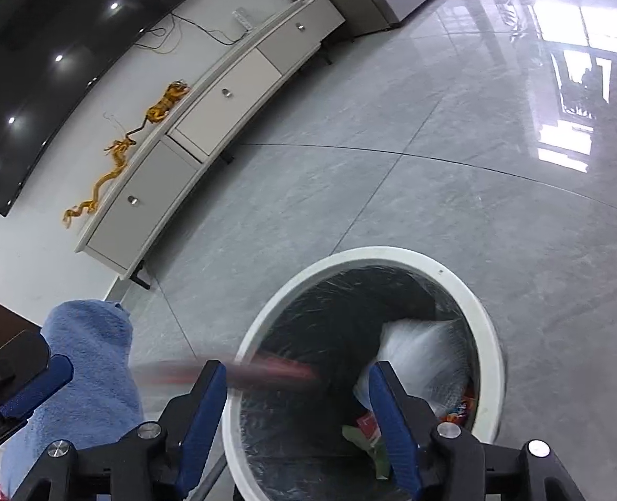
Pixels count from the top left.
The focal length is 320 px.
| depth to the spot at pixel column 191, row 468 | 2.6 in. |
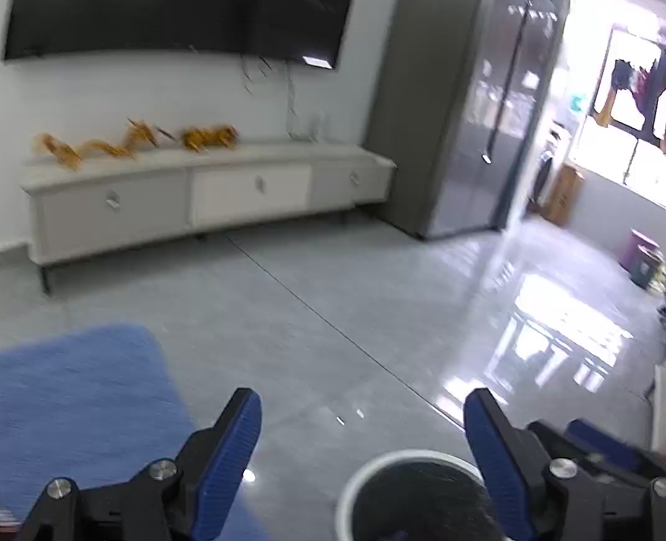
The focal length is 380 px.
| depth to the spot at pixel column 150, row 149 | 53.4 in. |
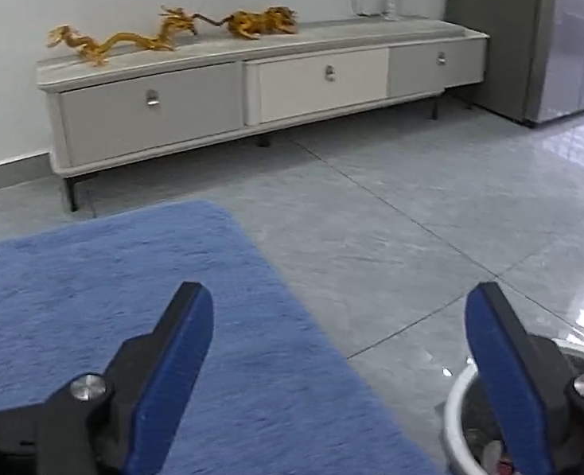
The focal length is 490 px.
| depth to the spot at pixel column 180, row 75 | 54.2 in. |
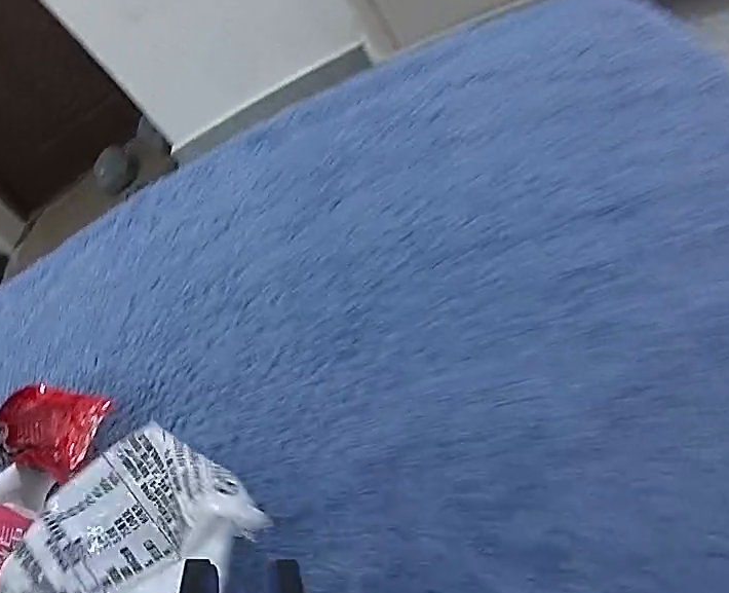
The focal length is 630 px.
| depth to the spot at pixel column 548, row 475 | 5.6 in. |
